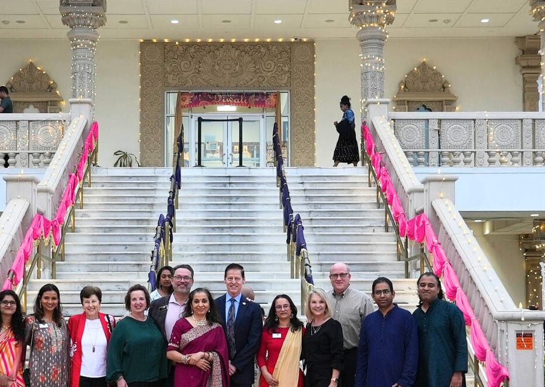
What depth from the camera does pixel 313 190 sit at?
56.9ft

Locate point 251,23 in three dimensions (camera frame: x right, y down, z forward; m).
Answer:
(-0.49, -3.83, 23.80)

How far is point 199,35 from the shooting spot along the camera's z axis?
24.8 metres

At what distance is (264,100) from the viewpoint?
82.9 feet

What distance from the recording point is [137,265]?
14274 mm

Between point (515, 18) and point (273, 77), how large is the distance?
5679 mm

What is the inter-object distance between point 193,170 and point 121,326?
10325 millimetres

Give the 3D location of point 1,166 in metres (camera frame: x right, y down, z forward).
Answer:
(-4.63, -0.46, 17.62)

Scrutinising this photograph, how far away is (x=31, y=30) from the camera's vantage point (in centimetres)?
2411

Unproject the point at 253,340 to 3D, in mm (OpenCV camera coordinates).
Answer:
(-157, 1195, 8391)

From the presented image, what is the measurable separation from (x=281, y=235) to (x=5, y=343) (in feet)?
25.8

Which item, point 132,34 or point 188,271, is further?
point 132,34

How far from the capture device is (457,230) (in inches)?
484

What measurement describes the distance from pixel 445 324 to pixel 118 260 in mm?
7435

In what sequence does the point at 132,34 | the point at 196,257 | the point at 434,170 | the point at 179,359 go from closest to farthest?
the point at 179,359
the point at 196,257
the point at 434,170
the point at 132,34

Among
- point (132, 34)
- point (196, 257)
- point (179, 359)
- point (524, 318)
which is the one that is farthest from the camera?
point (132, 34)

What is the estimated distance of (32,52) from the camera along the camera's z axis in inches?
982

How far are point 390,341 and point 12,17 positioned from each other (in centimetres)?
1701

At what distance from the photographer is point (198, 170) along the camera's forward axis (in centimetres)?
1838

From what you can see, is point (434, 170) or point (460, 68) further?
point (460, 68)

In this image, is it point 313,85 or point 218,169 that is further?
point 313,85

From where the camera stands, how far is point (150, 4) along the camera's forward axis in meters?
21.9

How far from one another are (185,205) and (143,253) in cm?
208
